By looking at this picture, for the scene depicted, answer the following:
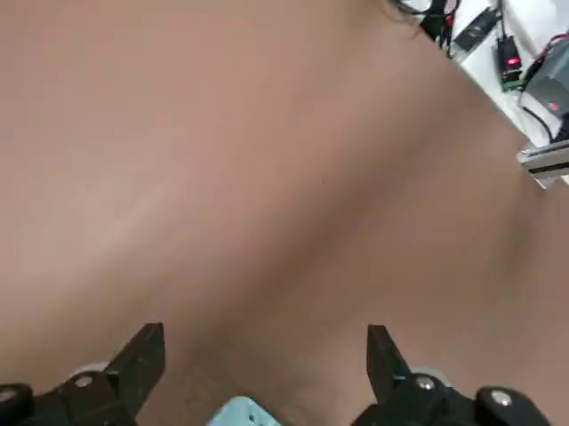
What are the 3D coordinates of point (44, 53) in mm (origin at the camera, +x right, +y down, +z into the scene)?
(-369, -252, 524)

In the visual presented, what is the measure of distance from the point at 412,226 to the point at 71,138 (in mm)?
554

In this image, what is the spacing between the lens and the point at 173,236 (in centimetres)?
53.4

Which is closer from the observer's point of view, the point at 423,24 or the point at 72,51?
the point at 72,51

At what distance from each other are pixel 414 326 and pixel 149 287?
0.426 metres

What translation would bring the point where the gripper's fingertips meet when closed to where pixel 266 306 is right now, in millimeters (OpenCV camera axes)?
(-23, 89, 386)

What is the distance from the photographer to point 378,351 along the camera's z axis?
11.6 cm

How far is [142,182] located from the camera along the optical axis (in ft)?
1.744

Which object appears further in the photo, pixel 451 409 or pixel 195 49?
pixel 195 49

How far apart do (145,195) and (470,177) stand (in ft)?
1.726

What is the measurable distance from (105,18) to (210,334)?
1.702 ft

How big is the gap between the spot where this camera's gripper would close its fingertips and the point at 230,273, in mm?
393

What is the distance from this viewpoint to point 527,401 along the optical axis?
0.288ft

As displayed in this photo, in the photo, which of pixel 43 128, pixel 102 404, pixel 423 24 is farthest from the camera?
pixel 423 24

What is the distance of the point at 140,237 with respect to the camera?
0.530 m

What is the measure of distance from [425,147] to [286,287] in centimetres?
32.1

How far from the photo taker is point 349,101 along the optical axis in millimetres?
557

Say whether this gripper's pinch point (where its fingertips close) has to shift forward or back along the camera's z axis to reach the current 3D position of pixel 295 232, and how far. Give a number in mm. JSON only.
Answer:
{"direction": "forward", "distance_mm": 391}

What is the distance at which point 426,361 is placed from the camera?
0.560m

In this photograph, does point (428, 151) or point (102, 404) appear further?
point (428, 151)

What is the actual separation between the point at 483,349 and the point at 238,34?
2.137 ft

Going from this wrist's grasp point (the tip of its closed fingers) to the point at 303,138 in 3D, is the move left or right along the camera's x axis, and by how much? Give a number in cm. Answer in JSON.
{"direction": "right", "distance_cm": 3.6}

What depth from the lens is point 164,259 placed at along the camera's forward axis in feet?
1.746

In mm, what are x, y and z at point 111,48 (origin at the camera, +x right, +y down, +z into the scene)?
(-271, -264, 531)

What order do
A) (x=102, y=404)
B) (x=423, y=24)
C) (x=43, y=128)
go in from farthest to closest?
1. (x=423, y=24)
2. (x=43, y=128)
3. (x=102, y=404)

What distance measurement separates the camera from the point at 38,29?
52.4 cm

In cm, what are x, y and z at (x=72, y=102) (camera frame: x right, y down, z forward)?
(-32.8, -17.8, 52.5)
